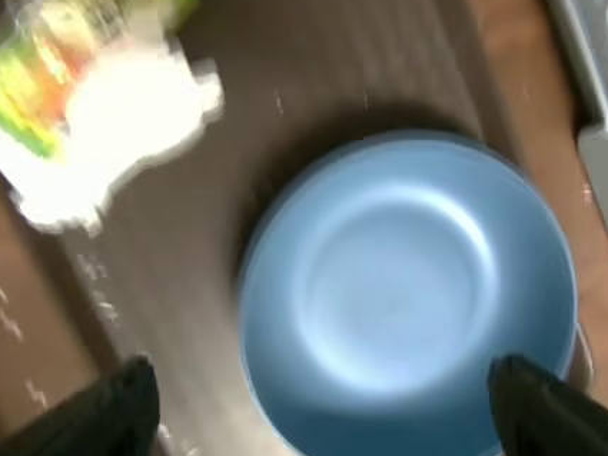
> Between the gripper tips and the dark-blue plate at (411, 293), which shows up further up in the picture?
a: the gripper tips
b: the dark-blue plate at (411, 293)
b
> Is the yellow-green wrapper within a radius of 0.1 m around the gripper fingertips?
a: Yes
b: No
b
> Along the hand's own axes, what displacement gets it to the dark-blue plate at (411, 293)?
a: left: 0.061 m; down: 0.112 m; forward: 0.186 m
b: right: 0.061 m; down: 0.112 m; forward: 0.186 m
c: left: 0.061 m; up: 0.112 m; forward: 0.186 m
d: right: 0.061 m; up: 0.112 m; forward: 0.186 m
b
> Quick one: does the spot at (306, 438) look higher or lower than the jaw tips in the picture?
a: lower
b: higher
a
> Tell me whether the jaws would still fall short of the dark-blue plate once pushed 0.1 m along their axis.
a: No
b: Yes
b
